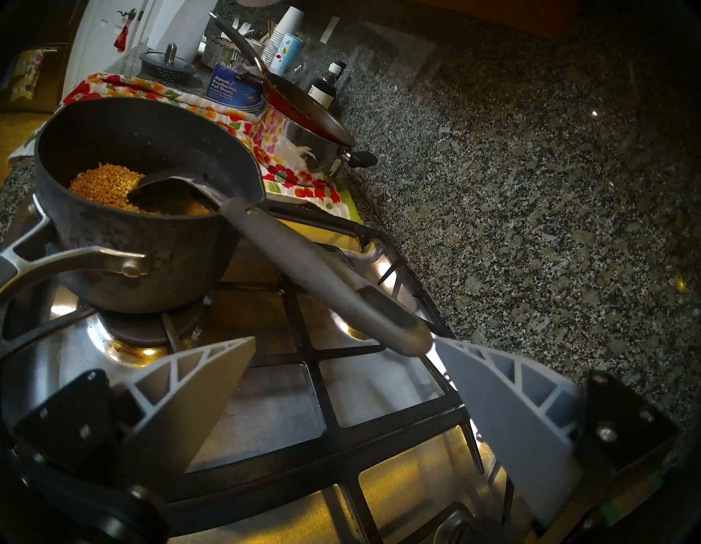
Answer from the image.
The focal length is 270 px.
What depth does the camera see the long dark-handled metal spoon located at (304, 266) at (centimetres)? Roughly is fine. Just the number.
11
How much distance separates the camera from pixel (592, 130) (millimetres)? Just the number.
285
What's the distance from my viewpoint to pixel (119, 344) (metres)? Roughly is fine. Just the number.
0.18
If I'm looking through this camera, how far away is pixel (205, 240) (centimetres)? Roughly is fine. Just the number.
14
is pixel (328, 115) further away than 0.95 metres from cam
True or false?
False.
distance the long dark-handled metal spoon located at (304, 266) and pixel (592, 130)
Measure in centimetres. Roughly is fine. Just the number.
43
